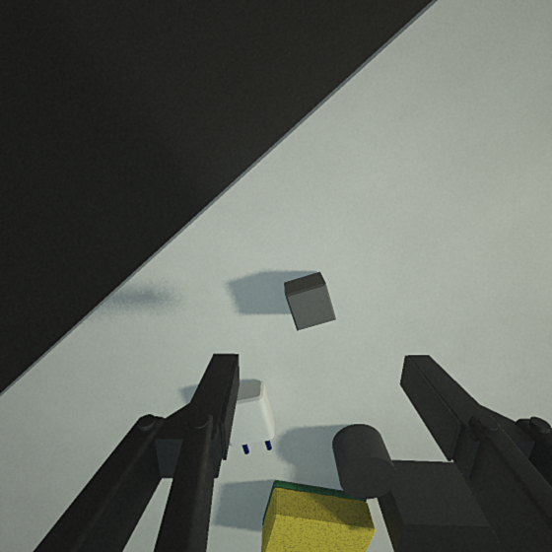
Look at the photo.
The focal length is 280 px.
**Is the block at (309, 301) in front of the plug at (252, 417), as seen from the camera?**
Yes.

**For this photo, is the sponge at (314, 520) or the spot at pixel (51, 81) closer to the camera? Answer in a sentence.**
Of the spot at pixel (51, 81) and the sponge at (314, 520), the one nearer the lens is the sponge at (314, 520).

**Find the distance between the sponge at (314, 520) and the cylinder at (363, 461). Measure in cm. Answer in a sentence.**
The segment joining the sponge at (314, 520) and the cylinder at (363, 461) has a length of 7.4 centimetres.

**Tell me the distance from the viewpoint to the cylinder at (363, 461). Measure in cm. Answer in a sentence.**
The z-distance from the camera to the cylinder at (363, 461) is 20.8 centimetres.

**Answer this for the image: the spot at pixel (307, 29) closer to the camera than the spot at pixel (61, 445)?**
No.

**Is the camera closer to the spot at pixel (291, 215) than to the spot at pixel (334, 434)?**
Yes.

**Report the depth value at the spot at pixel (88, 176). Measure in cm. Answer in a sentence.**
The spot at pixel (88, 176) lies at roughly 101.8 centimetres from the camera.

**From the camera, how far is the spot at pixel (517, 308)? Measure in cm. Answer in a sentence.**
As far as I can tell, the spot at pixel (517, 308) is 20.4 centimetres from the camera.

